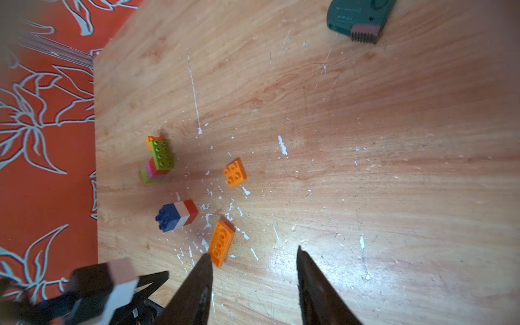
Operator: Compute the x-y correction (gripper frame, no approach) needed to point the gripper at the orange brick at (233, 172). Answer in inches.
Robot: 1.4 left, 2.3 down
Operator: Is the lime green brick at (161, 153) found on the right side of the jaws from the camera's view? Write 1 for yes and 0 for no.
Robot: 0
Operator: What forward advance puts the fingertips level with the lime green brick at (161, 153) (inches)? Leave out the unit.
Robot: 11.3
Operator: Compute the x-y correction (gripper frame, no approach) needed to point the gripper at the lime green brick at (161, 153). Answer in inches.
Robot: 7.9 left, 3.0 down
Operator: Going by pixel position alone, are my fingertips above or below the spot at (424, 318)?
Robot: above
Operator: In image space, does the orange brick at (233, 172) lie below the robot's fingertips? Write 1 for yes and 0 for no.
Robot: 0
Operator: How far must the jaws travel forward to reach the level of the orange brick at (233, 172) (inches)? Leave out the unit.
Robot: 7.4
